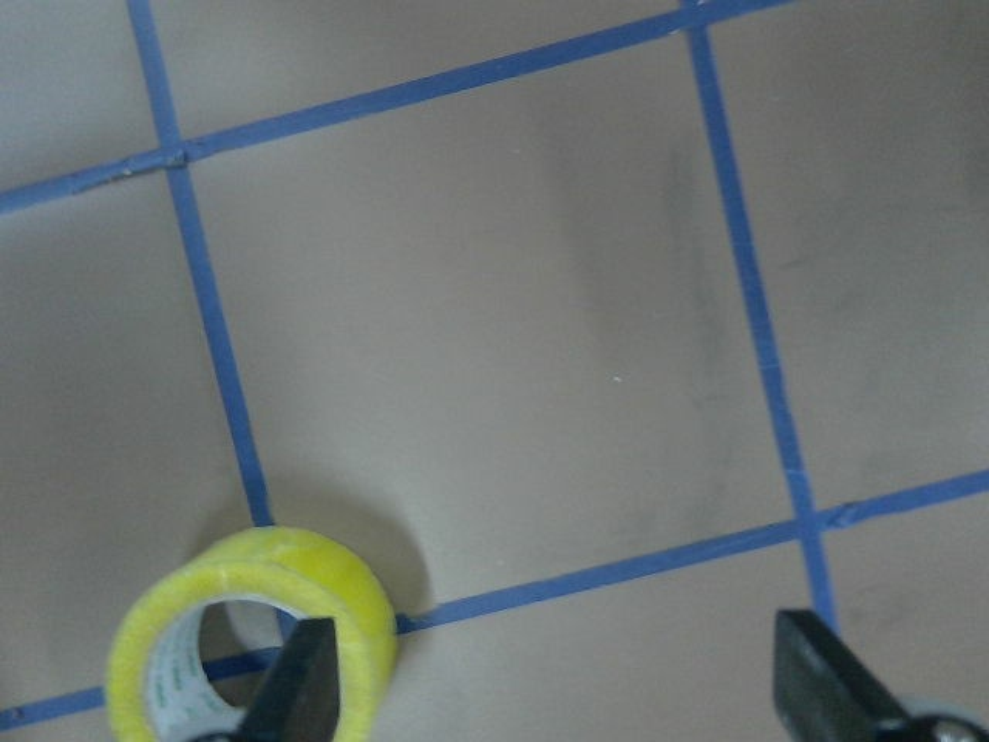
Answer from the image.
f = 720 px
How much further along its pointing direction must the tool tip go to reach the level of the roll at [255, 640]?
Approximately 17.2 centimetres.
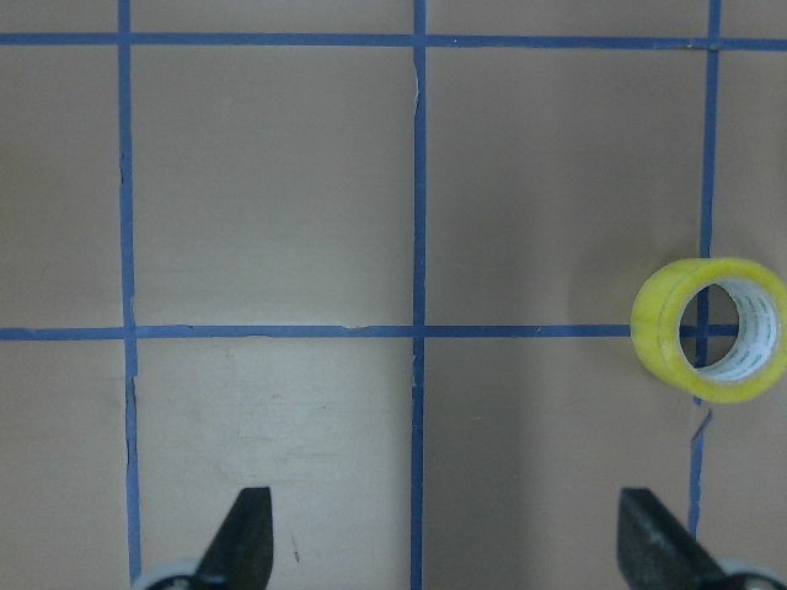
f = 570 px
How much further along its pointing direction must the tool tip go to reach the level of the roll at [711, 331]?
Approximately 33.5 centimetres.
